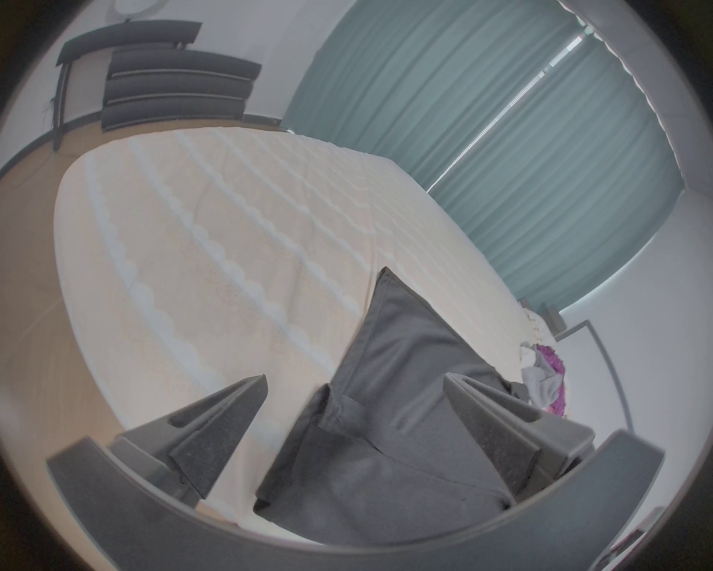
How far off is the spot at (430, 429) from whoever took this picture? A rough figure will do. The estimated depth of the spot at (430, 429) from the camera is 7 inches.
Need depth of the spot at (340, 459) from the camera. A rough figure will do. The estimated depth of the spot at (340, 459) from the camera is 5 inches.
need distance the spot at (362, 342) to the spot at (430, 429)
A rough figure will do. The vector from the spot at (362, 342) to the spot at (430, 429) has a length of 5 inches.
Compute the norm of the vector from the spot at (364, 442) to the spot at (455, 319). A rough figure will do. Going straight from the spot at (364, 442) to the spot at (455, 319) covers 12 inches.
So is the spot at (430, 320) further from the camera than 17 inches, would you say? No.
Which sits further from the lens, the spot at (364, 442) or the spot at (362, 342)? Seen from the camera, of the spot at (362, 342) and the spot at (364, 442) the further one is the spot at (362, 342).
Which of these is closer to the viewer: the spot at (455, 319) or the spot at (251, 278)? For the spot at (455, 319) versus the spot at (251, 278), closer to the camera is the spot at (251, 278).
